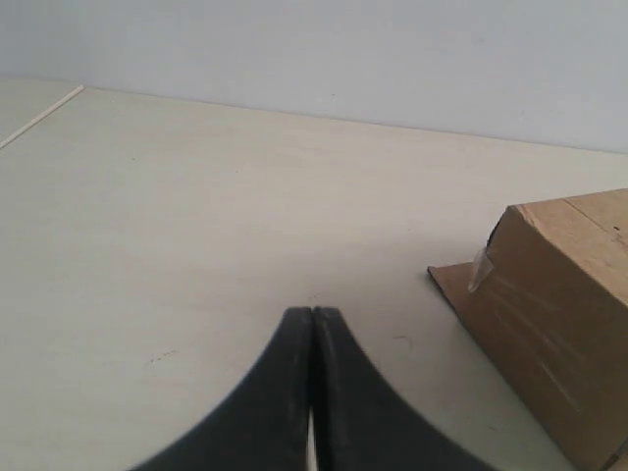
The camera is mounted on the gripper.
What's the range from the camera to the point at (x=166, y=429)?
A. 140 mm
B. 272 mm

B. 272 mm

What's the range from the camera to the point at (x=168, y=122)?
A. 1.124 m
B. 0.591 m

B. 0.591 m

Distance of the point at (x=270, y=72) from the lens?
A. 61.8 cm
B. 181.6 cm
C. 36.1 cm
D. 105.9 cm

A. 61.8 cm

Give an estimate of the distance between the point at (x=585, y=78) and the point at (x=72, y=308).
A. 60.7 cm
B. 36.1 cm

A. 60.7 cm

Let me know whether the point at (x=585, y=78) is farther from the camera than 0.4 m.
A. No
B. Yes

B. Yes

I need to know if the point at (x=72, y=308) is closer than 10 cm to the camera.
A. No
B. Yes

A. No

